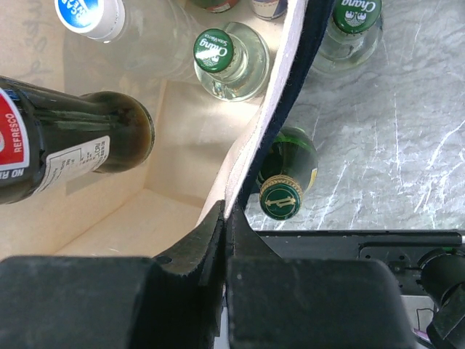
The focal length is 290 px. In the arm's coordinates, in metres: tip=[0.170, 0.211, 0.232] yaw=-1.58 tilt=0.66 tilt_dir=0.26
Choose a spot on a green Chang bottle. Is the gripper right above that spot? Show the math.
Green Chang bottle: pixel (281, 181)
Spot straight below the gripper: (271, 146)
Gap right in the image ~ 0.025 m
Gap up in the image ~ 0.005 m (measured in the arm's xy plane; from this camera angle, the point appears below the landing spot)
Image right, in the arm's axes = (cos(yaw), sin(yaw)) = (cos(-1.58), sin(-1.58)) = (-0.009, -1.000)
Image up, in the arm's axes = (-sin(yaw), cos(yaw)) = (1.000, -0.009)
Move = gap right * image right + gap up * image up = 0.025 * (-0.009, -1.000) + 0.005 * (1.000, -0.009) = (0.005, -0.025) m
Goal = tip + move = (0.170, 0.211) + (0.005, -0.025) = (0.175, 0.186) m
Length of the move = sqrt(0.005**2 + (-0.025)**2) = 0.025 m
Lined up (within 0.02 m)? 0.025 >= 0.02, so no
